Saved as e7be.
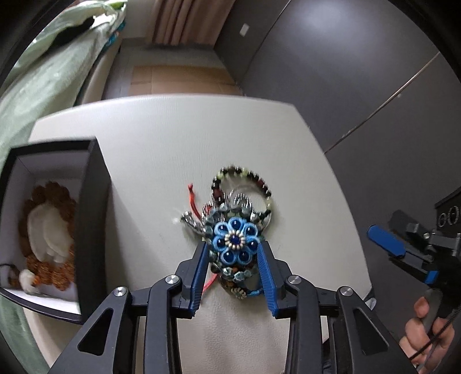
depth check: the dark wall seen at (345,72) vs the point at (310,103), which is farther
The point at (310,103)
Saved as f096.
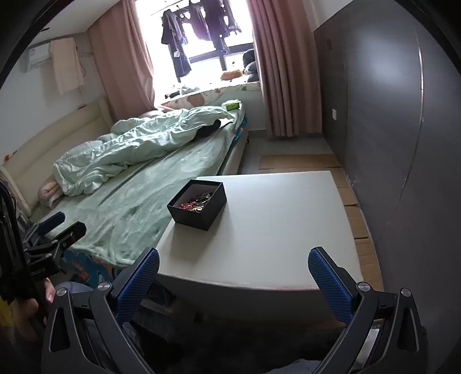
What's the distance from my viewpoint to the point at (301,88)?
135.5 cm
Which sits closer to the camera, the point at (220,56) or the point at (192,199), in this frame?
The point at (192,199)
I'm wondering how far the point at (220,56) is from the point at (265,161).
197.8 cm
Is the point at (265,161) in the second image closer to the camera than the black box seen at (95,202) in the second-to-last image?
Nope
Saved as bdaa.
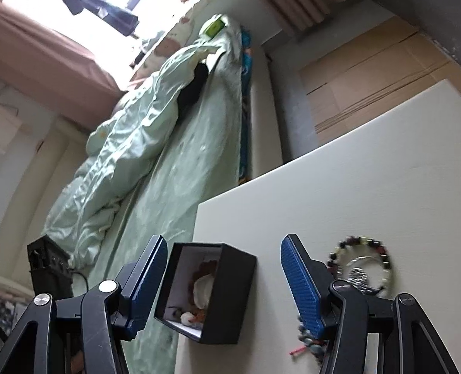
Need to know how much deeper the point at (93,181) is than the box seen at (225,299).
82.7 cm
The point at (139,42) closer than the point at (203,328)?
Nope
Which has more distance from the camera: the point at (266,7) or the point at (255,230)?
The point at (266,7)
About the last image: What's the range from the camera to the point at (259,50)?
127.1 cm
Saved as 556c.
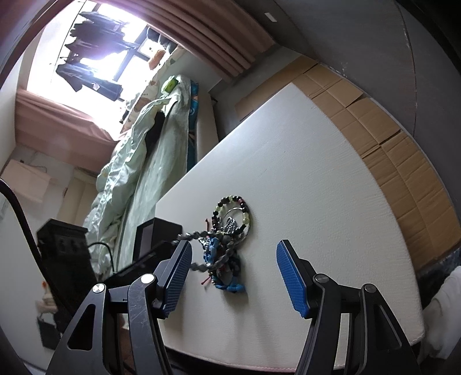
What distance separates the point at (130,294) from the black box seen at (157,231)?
23.5 cm
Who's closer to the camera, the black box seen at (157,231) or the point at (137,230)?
The black box seen at (157,231)
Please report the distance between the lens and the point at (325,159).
16.1 cm
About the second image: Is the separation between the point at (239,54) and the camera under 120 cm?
Nope
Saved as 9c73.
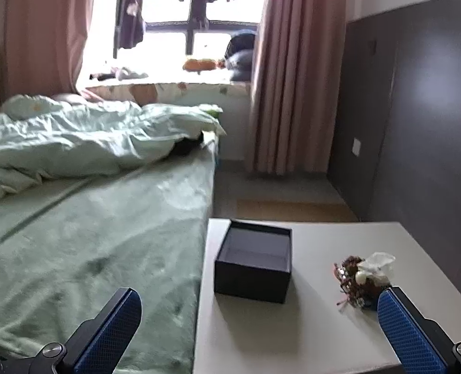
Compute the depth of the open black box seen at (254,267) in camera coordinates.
35.0 cm
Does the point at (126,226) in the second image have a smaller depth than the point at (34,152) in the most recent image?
Yep
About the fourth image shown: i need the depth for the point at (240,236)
21.4 cm
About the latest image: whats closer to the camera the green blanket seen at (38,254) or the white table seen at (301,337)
The white table
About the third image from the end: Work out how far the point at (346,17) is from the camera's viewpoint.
104.6 cm
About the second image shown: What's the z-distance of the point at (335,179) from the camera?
110.6 cm
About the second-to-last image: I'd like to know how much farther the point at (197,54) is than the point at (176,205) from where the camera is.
69.2 cm
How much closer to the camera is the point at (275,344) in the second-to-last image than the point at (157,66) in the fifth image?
235.3 cm
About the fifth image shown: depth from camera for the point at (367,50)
135.4 cm
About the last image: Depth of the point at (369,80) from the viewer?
134.9 cm
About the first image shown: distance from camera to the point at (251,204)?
17.7 cm
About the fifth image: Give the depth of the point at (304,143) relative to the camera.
187.9 cm
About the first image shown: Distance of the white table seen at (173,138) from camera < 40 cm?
Yep
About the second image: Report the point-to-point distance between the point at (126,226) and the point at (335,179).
123.9 cm
